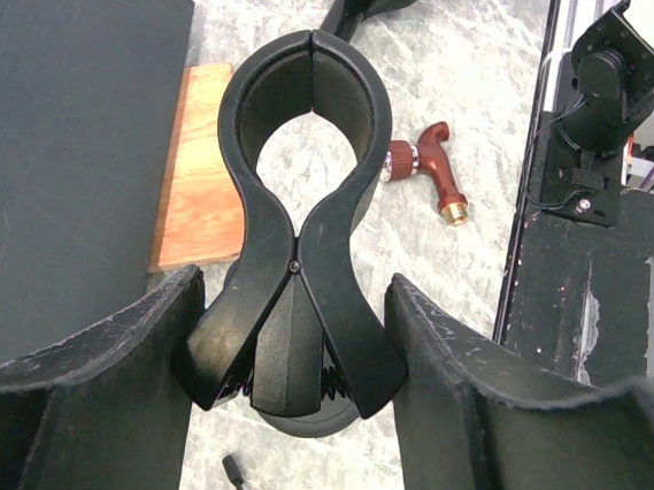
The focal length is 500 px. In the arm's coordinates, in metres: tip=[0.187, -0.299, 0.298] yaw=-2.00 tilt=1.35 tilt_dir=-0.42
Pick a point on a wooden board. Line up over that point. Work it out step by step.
Wooden board: at (200, 207)
Where the gripper would land: (299, 281)
Offset right in the picture ~ -0.112 m
Offset up in the picture ~ 0.168 m
Picture right, in the arm's axes = (cos(yaw), sin(yaw)) = (cos(-2.00), sin(-2.00)) = (-0.416, -0.909)
Picture up, in the arm's axes = (-sin(yaw), cos(yaw)) = (0.909, -0.416)
Move = offset right * picture right + offset up * picture up = -0.112 * (-0.416, -0.909) + 0.168 * (0.909, -0.416) = (0.199, 0.032) m
Goal = tip + move = (0.187, -0.299) + (0.199, 0.032) = (0.386, -0.267) m
Distance to move = sqrt(0.199**2 + 0.032**2) = 0.202 m
Already lined up (within 0.02 m)? 0.202 >= 0.02, so no
